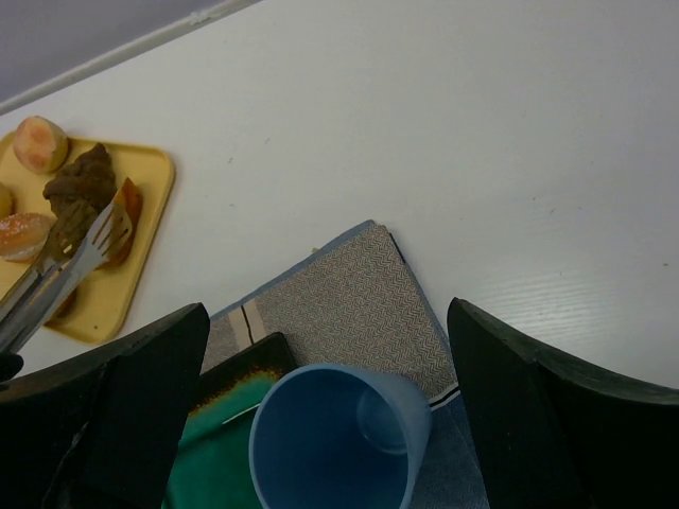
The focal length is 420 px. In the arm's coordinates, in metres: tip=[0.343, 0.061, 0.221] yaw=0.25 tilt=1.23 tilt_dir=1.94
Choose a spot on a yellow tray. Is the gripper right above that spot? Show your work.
Yellow tray: pixel (96, 318)
Going straight down, the gripper lands at: (418, 358)
Gap right in the image ≈ -0.334 m
Gap up in the image ≈ 0.054 m
Image right, in the arm's axes = (cos(yaw), sin(yaw)) = (cos(0.25), sin(0.25)) = (0.969, 0.247)
Image up, in the arm's axes = (-sin(yaw), cos(yaw)) = (-0.247, 0.969)
Move = gap right × image right + gap up × image up = -0.334 × (0.969, 0.247) + 0.054 × (-0.247, 0.969) = (-0.337, -0.030) m
Target = tip + move = (0.343, 0.061) + (-0.337, -0.030) = (0.006, 0.031) m
Distance to move = √((-0.337)² + (-0.030)²) = 0.338 m
Lined up (within 0.02 m)? 0.338 ≥ 0.02, so no
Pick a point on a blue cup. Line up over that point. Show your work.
Blue cup: pixel (341, 432)
Going straight down, the gripper lands at: (418, 358)
Gap right in the image ≈ -0.054 m
Gap up in the image ≈ -0.050 m
Image right, in the arm's axes = (cos(yaw), sin(yaw)) = (cos(0.25), sin(0.25)) = (0.969, 0.247)
Image up, in the arm's axes = (-sin(yaw), cos(yaw)) = (-0.247, 0.969)
Move = gap right × image right + gap up × image up = -0.054 × (0.969, 0.247) + (-0.050) × (-0.247, 0.969) = (-0.040, -0.062) m
Target = tip + move = (0.343, 0.061) + (-0.040, -0.062) = (0.303, -0.001) m
Distance to move = √((-0.040)² + (-0.062)²) = 0.074 m
Already lined up (within 0.02 m)? 0.074 ≥ 0.02, so no
